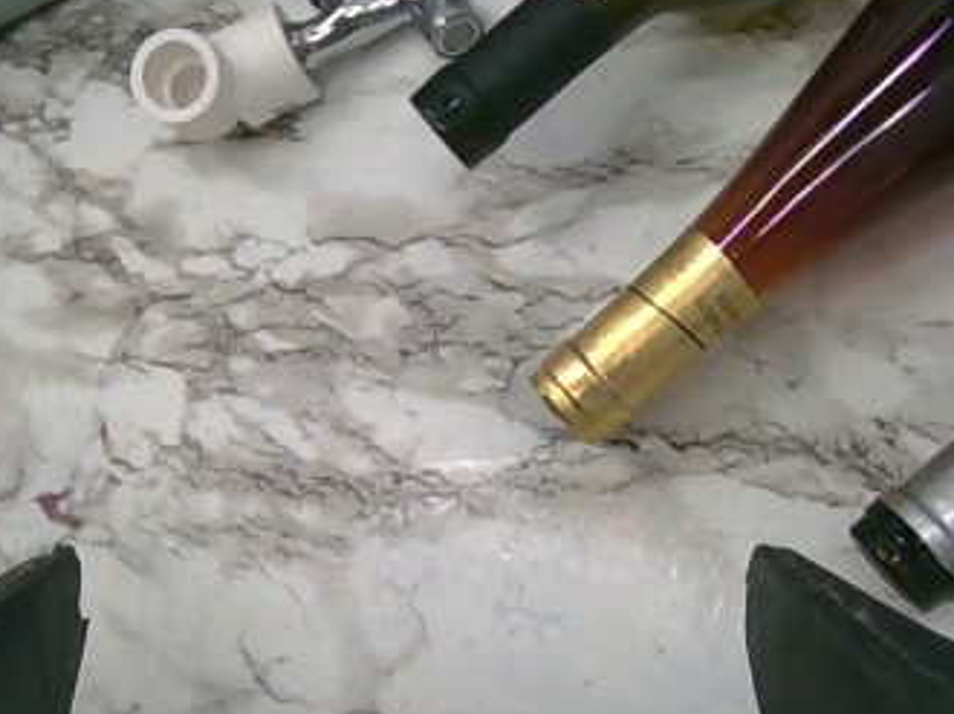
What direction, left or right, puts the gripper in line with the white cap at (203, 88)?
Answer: left
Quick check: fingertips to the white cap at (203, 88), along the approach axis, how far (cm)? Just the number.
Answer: 27.8
